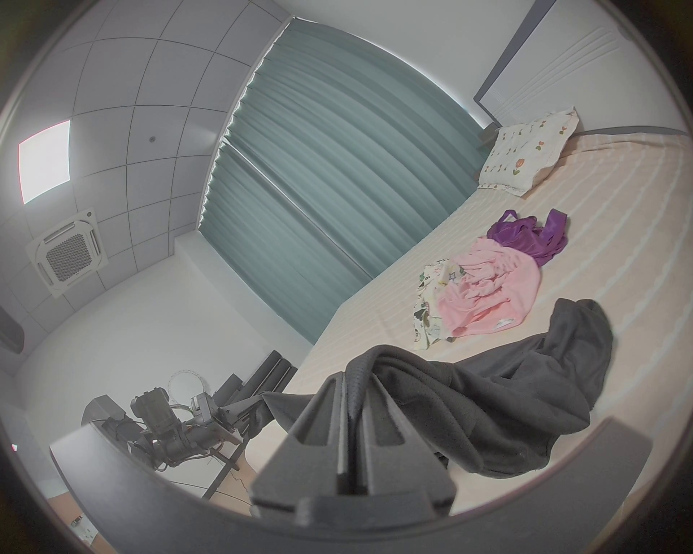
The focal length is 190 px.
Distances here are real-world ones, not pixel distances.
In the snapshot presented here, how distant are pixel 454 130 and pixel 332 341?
6.074 feet

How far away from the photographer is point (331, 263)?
2.092 metres

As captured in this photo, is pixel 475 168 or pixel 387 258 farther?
pixel 387 258

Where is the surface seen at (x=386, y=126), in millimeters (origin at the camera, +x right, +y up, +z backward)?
(339, 1265, -1293)

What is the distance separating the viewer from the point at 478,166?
119.5cm

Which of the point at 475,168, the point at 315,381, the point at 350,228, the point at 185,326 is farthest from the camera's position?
the point at 185,326

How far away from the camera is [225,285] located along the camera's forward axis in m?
2.563

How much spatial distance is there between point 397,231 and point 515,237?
137.6cm

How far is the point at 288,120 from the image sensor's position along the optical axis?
1.484 metres

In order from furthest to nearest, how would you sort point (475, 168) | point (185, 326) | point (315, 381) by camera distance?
point (185, 326) → point (475, 168) → point (315, 381)

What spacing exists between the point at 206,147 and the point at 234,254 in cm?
157.6

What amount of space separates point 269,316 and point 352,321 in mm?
2057

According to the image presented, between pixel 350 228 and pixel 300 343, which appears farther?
pixel 300 343

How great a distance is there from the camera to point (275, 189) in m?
1.894

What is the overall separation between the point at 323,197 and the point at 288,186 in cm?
43.4

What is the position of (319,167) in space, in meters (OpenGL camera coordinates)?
(-0.256, 1.055, -1.643)

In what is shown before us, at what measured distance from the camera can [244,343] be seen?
8.236ft

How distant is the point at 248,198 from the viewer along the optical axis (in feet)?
6.776

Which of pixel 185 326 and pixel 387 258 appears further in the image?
pixel 185 326

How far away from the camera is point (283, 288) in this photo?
255.6cm

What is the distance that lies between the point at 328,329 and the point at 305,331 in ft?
5.128

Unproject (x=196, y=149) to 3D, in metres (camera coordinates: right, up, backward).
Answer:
(-1.808, 1.542, -1.593)

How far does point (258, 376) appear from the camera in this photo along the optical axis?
2163 mm
